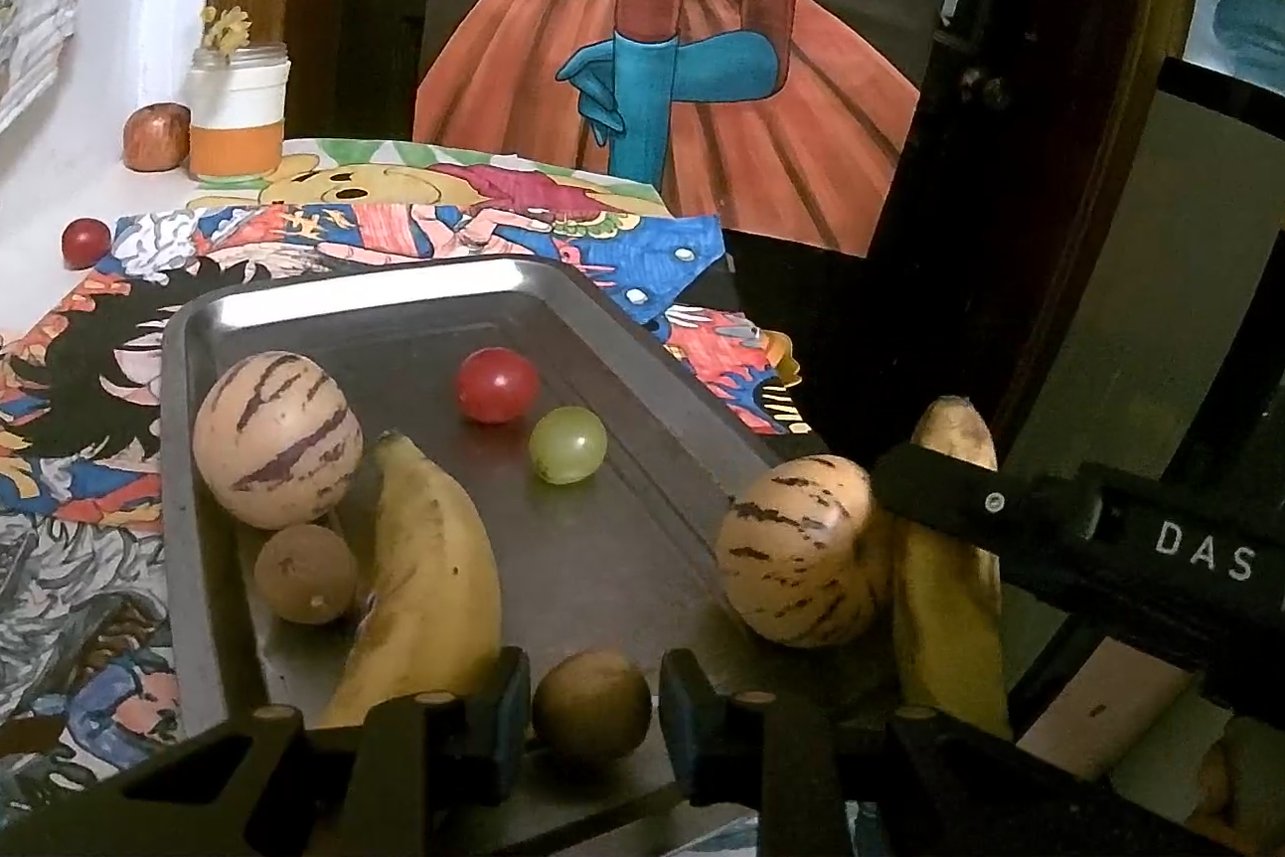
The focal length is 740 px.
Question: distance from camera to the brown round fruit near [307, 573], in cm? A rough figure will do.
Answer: 18 cm

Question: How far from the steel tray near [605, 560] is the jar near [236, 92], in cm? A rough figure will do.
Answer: 47 cm

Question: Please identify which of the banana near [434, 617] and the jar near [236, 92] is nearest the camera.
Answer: the banana

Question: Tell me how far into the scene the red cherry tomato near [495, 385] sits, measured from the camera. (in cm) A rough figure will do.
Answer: 27 cm

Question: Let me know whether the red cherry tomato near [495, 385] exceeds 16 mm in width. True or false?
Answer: true

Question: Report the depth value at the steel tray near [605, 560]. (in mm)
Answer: 230 mm

